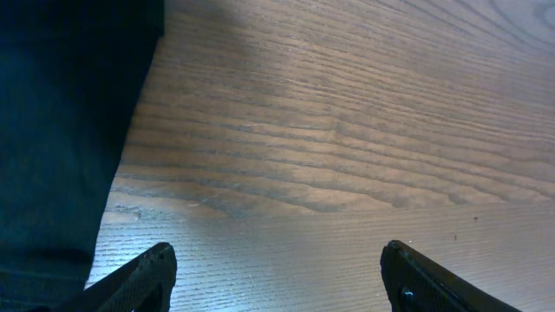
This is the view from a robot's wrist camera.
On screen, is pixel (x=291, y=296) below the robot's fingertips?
Yes.
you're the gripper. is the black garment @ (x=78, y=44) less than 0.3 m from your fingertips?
Yes.
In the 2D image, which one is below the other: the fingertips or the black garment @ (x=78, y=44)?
The fingertips.
